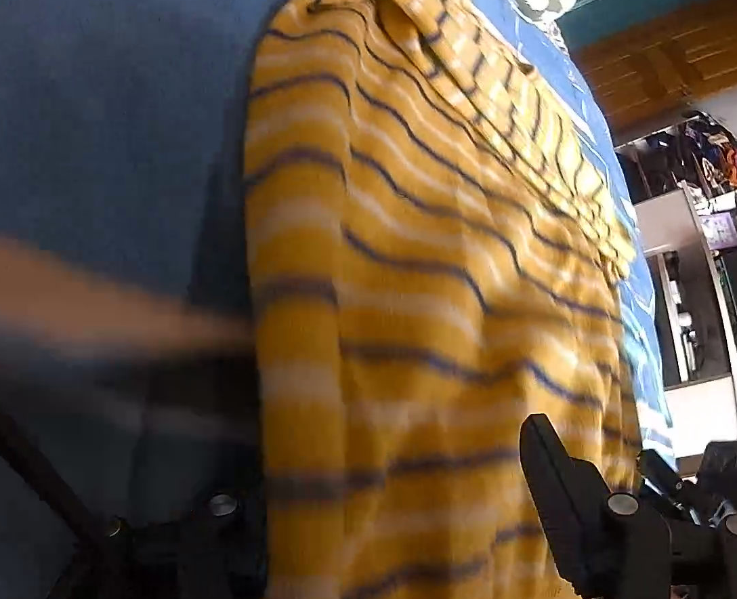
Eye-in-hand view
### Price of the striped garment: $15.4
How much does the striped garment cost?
The striped garment costs $15.4.

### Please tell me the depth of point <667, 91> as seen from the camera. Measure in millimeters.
1947 mm

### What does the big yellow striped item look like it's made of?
Soft knit fabric

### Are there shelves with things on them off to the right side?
Yes, there are shelves holding various things on the right.

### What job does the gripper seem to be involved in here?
It seems to be handling or folding a piece of striped fabric.

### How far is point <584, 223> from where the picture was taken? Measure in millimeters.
316 mm

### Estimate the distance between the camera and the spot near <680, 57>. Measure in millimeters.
1908 mm

